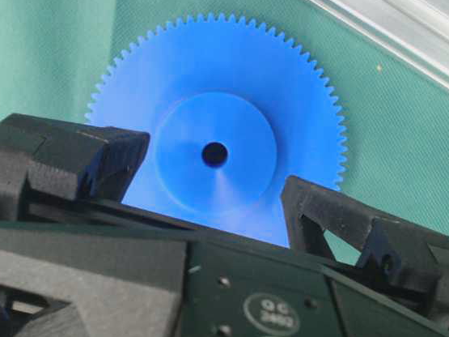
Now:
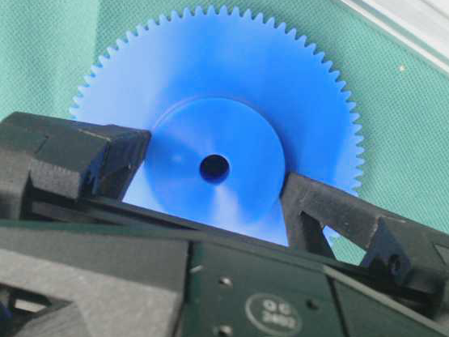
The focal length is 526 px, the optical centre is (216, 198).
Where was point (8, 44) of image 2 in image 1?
[35, 50]
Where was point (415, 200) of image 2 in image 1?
[396, 188]
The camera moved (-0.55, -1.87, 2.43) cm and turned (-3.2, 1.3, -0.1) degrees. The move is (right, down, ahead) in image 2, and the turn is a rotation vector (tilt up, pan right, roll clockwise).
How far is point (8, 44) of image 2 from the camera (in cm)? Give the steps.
In image 1: (35, 50)
Lens distortion: small
With the camera's turn undone = (35, 50) rotated by (3.2, -1.3, 0.1) degrees = (18, 16)
Disparity in y = 16 - 44 = -28 px
Pixels from centre = 16 - 198 = -182 px
Depth = (focal length * move down - pixels from centre * move ahead) / disparity = (526 * (-1.87) - (-182) * 2.43) / (-28) = (-983.62 - (-442.26)) / (-28) = -541.36 / (-28) = 19.3 cm
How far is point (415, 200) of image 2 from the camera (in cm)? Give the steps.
In image 1: (396, 188)
Lens distortion: small
With the camera's turn undone = (396, 188) rotated by (3.2, -1.3, 0.1) degrees = (383, 159)
Disparity in y = 159 - 200 = -41 px
Pixels from centre = 159 - 198 = -39 px
Depth = (focal length * move down - pixels from centre * move ahead) / disparity = (526 * (-1.87) - (-39) * 2.43) / (-41) = (-983.62 - (-94.77)) / (-41) = -888.85 / (-41) = 21.7 cm
